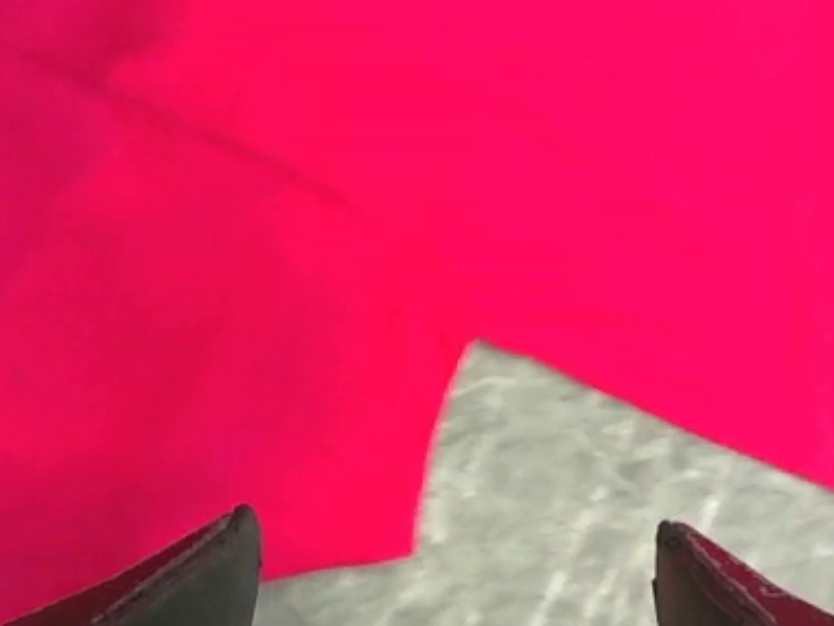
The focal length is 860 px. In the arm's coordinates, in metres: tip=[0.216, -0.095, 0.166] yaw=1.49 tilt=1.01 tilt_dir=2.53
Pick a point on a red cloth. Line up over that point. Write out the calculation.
Red cloth: pixel (202, 176)
Going straight down, the gripper lands at: (157, 460)
Gap right in the image ≈ 0.013 m
Gap up in the image ≈ 0.091 m
Image right, in the arm's axes = (cos(yaw), sin(yaw)) = (cos(1.49), sin(1.49)) = (0.081, 0.997)
Image up, in the arm's axes = (-sin(yaw), cos(yaw)) = (-0.997, 0.081)
Move = gap right × image right + gap up × image up = 0.013 × (0.081, 0.997) + 0.091 × (-0.997, 0.081) = (-0.090, 0.020) m
New position = tip + move = (0.216, -0.095) + (-0.090, 0.020) = (0.126, -0.075) m
Distance to move = √((-0.090)² + 0.020²) = 0.092 m
Lined up already (within 0.02 m)? 0.092 ≥ 0.02, so no
